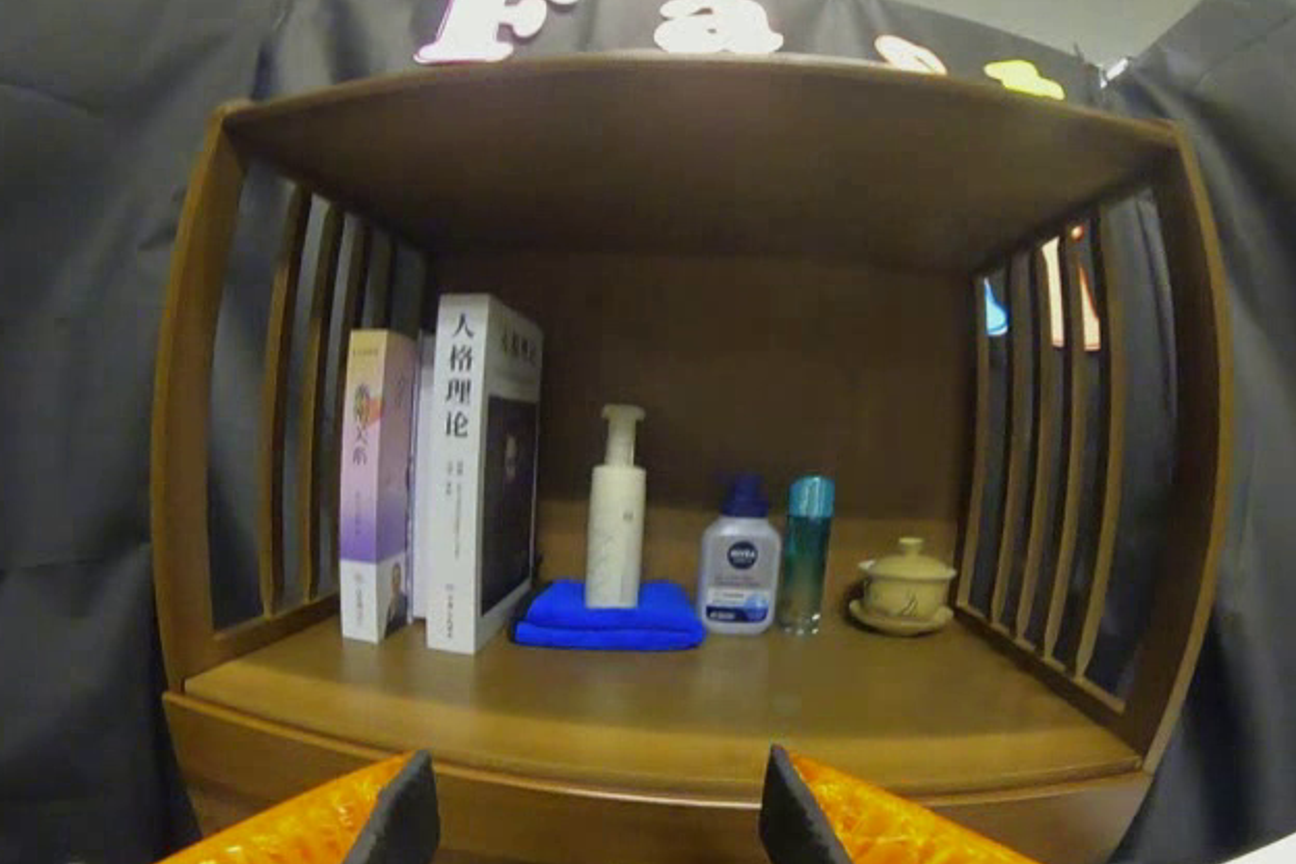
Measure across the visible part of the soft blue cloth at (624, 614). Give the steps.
Real span ≈ 12.2 cm
Edge pixels: (522, 614), (694, 614)
Span in the image = 694 - 522 = 172 px
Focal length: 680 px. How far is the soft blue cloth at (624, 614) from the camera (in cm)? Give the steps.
Distance = focal length * real span / span in the image = 680 * 12.2 / 172 = 48.2 cm
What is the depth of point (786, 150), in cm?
36.0
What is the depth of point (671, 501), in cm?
62.5
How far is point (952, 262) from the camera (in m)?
0.527
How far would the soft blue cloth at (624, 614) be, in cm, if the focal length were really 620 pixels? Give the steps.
Distance = focal length * real span / span in the image = 620 * 12.2 / 172 = 44.0 cm
